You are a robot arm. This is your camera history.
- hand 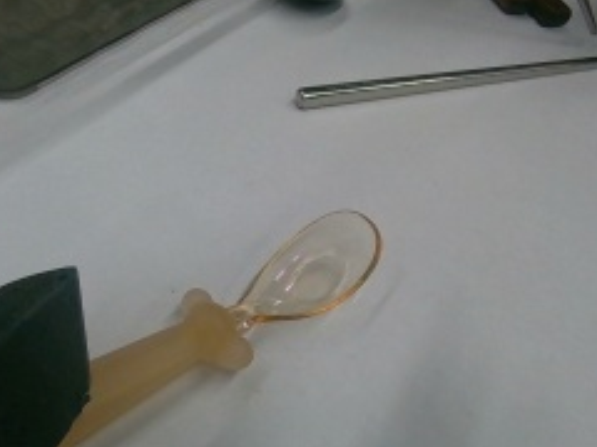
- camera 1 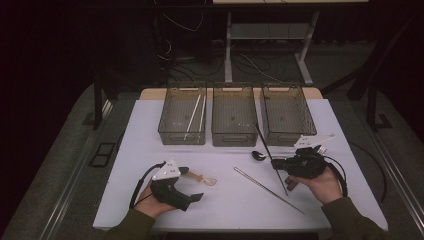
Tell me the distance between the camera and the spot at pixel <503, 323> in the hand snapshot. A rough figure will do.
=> Its depth is about 0.17m.
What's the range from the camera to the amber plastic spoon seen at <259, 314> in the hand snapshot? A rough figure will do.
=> Close to 0.16m.
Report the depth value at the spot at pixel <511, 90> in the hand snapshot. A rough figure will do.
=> That's 0.26m.
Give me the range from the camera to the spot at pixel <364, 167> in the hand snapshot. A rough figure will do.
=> 0.21m.
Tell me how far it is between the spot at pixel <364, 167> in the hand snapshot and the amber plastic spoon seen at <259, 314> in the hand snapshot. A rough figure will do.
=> Roughly 0.08m.
